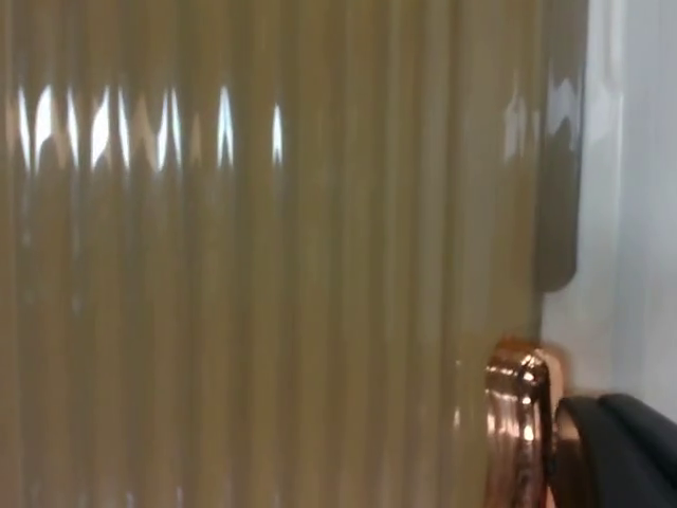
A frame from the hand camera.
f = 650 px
[INFO] pixel (622,448) ↔ pixel (634,492) distance (millimetres): 13
[INFO] pixel (634,492) z distance from camera (millimetres): 84
[INFO] pixel (622,448) distance to camera (millimetres): 96
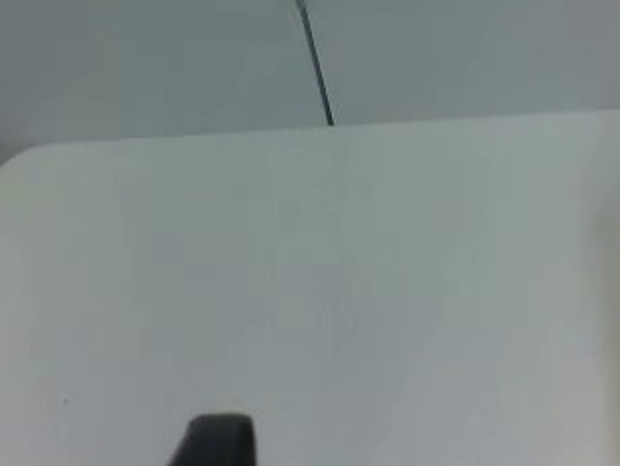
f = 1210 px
[INFO] pixel (348,391) ↔ pixel (449,261) distance (millimetres): 94
[INFO] pixel (449,261) z distance from camera (millimetres): 661
[INFO] pixel (557,149) distance to camera (millimetres): 697
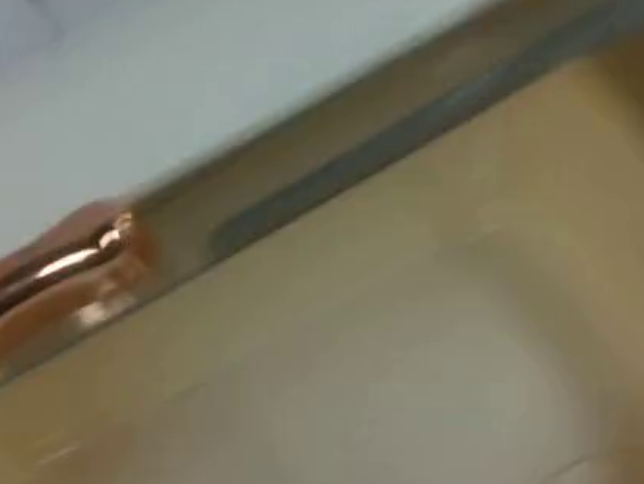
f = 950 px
[INFO] pixel (579,139) ↔ pixel (399,295) distance (millimetres): 115
[INFO] pixel (278,305) z distance from camera (millimetres): 453
[INFO] pixel (208,375) distance to camera (millimetres): 443
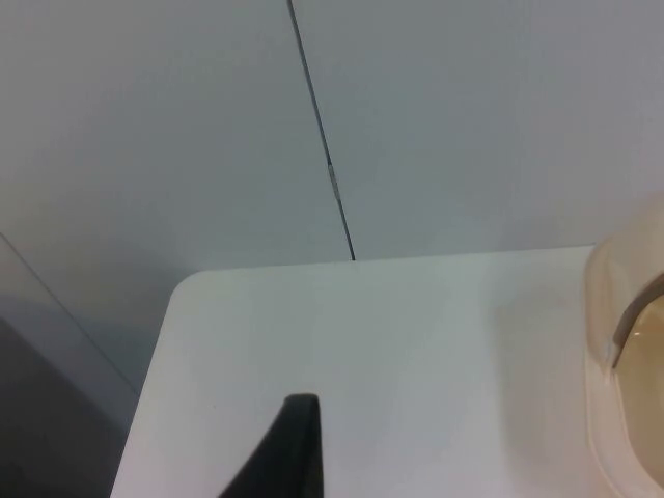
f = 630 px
[INFO] the grey partition wall at (311,125) ↔ pixel (574,83) distance (millimetres): 225
[INFO] pixel (6,188) z distance from camera (millimetres): 669
[INFO] the grey partition wall at (311,125) distance to camera (millimetres): 578
